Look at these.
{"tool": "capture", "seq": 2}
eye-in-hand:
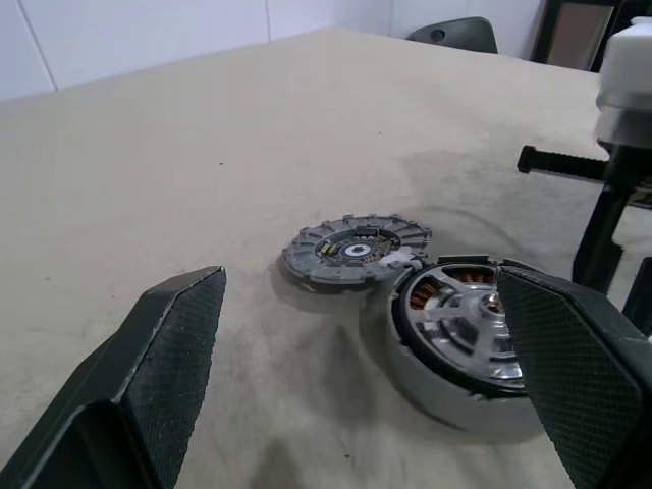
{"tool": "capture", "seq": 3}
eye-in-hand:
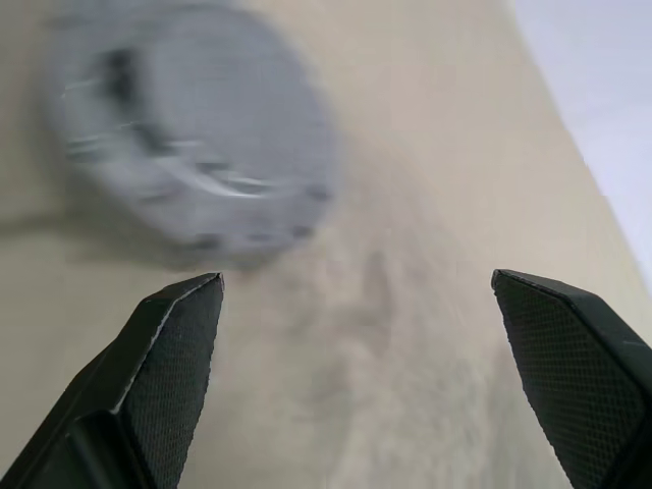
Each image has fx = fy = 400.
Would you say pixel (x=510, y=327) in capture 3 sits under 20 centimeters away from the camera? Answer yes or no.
Yes
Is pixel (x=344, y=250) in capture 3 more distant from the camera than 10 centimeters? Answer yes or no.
Yes
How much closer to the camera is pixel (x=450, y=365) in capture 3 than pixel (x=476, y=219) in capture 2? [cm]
6.5
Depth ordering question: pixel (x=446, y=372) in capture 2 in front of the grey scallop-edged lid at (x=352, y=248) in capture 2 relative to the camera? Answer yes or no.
Yes
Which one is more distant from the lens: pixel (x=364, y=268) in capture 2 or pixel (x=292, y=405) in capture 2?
pixel (x=364, y=268) in capture 2
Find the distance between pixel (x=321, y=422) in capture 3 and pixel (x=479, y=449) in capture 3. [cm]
11.9
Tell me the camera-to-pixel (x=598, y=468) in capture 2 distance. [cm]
6.6
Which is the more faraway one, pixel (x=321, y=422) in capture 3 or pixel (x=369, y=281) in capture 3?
pixel (x=369, y=281) in capture 3
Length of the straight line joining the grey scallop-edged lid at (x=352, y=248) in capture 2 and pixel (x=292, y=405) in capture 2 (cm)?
10.6
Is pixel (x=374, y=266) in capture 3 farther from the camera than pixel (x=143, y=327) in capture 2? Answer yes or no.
Yes
